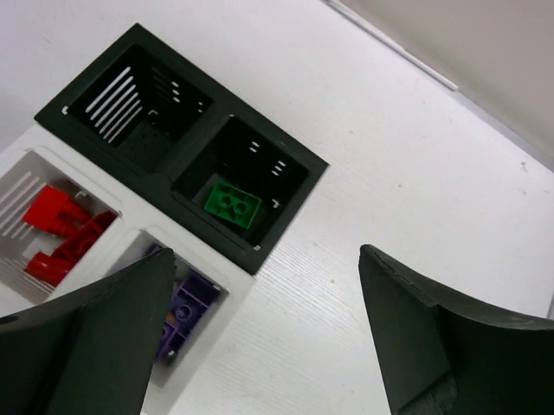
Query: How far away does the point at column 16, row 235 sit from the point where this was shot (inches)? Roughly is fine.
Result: 11 inches from the camera.
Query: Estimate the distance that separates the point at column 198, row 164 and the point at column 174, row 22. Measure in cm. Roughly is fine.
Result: The distance is about 24 centimeters.
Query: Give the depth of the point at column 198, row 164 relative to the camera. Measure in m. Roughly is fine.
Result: About 0.27 meters from the camera.
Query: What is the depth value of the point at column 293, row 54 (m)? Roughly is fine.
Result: The point at column 293, row 54 sits about 0.44 meters away.
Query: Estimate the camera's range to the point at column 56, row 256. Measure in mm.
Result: Approximately 273 millimeters.
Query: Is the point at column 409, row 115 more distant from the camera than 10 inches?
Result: yes
